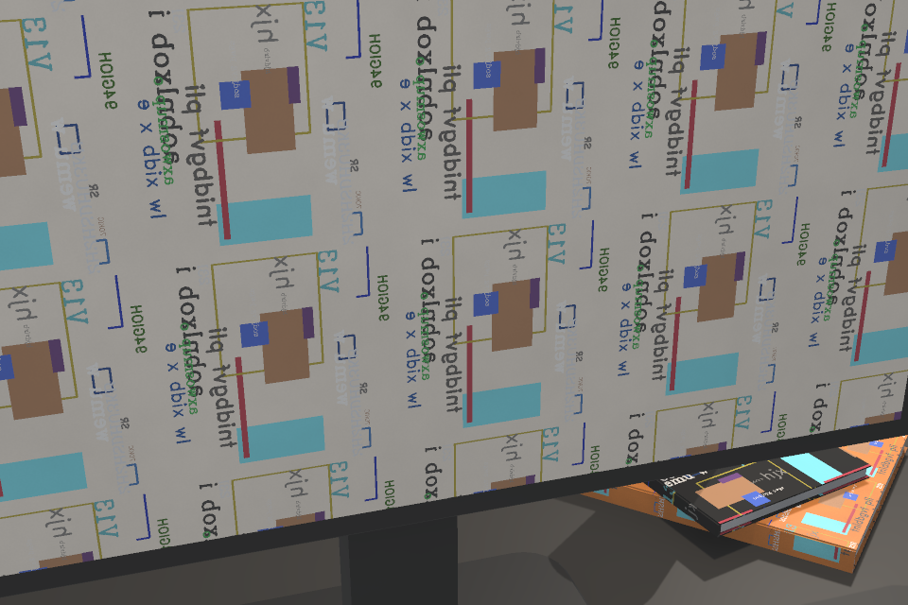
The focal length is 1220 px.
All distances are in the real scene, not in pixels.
* **distance from the spot at pixel [855, 448] to the spot at pixel [631, 189]:** 0.359 m
* **z offset the spot at pixel [855, 448] from the spot at pixel [631, 189]:** 0.267 m
* **est. distance the spot at pixel [777, 524] to the spot at pixel [621, 313]:** 0.238 m
* **depth order the spot at pixel [156, 89] vs the spot at pixel [621, 313] - farther:** the spot at pixel [621, 313]
* **the spot at pixel [777, 524] observed depth:** 0.734 m
* **the spot at pixel [202, 315] z-depth:** 0.509 m
* **Euclidean distance the spot at pixel [202, 315] to the spot at pixel [156, 89]:** 0.097 m
* **distance from camera to the spot at pixel [811, 41]:** 0.544 m
